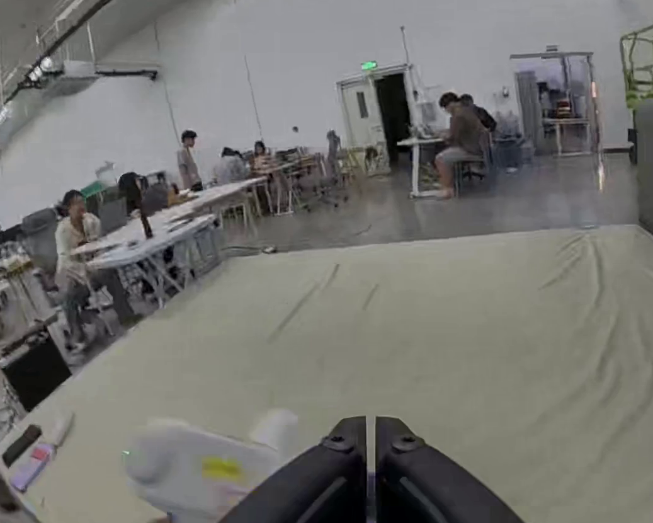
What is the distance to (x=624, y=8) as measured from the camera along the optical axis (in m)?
4.11

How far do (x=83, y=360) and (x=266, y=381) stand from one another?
2.35m

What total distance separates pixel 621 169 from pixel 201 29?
9317mm

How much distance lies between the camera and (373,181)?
6.60 m

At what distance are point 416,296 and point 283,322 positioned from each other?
0.40 meters

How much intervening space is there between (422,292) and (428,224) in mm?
2628

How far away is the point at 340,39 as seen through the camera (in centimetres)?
644.3

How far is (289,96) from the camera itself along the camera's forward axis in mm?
7247

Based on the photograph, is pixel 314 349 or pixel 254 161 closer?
pixel 314 349

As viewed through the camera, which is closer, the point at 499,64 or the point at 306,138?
the point at 499,64

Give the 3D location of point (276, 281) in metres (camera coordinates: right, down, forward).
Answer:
(-0.199, 0.080, 1.402)

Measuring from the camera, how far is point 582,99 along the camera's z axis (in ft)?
17.68

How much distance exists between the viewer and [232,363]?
36.02 inches

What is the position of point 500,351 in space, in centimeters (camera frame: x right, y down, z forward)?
(36.9, 19.5, 68.5)

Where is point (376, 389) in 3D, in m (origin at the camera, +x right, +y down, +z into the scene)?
(0.099, 0.261, 0.692)

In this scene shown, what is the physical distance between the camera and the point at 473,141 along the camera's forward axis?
3866mm

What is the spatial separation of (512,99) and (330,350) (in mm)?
6912

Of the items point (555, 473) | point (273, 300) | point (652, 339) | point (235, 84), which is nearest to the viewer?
point (555, 473)

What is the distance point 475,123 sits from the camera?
3.82 m

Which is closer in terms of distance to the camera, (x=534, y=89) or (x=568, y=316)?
(x=568, y=316)

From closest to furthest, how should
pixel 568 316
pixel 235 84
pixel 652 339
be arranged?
pixel 652 339 → pixel 568 316 → pixel 235 84

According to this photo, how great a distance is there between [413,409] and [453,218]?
3210 mm

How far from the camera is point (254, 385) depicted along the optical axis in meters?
0.80
